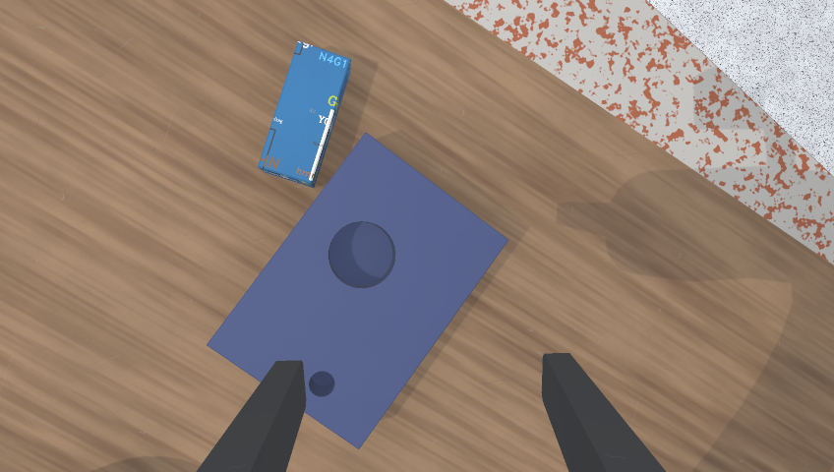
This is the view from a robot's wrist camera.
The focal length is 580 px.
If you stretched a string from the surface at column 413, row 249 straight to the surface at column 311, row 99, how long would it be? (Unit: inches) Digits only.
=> 4
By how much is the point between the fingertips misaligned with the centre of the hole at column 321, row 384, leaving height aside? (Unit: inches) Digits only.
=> 2
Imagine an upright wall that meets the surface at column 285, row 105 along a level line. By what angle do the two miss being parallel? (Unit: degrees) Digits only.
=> 90
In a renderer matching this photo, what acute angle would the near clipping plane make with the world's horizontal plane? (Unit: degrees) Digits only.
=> 7
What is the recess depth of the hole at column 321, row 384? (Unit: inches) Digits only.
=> 1
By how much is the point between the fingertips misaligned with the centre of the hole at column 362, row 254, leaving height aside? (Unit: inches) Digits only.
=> 1
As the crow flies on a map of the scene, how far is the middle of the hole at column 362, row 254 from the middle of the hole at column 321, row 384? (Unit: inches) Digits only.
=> 3
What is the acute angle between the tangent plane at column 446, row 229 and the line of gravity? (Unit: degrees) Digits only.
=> 90
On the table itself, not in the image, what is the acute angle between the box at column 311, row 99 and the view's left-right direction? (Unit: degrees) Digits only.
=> 73
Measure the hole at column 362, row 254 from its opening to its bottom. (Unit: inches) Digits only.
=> 1
